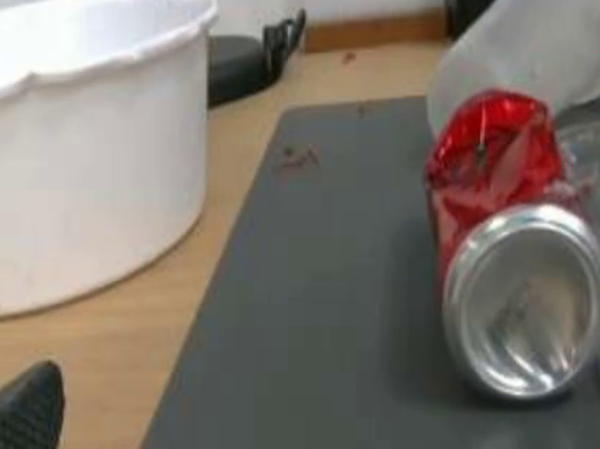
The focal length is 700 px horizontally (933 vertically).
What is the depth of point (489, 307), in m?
0.24
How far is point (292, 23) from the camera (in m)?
0.74
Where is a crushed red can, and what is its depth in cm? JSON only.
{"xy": [523, 265], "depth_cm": 22.9}
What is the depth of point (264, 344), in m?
0.30
